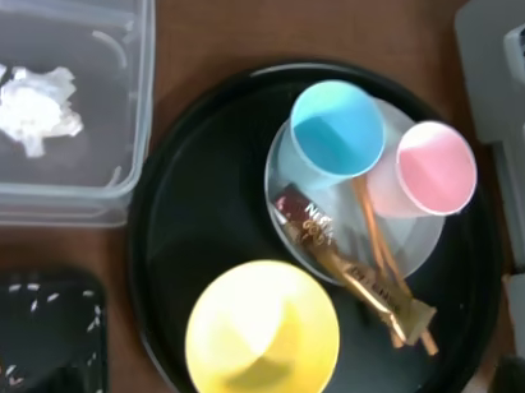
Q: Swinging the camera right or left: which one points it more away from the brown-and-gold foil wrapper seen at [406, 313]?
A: Left
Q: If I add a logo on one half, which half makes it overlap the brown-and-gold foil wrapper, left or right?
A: Right
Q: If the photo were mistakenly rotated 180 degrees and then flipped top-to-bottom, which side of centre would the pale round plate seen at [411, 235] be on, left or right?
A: Left
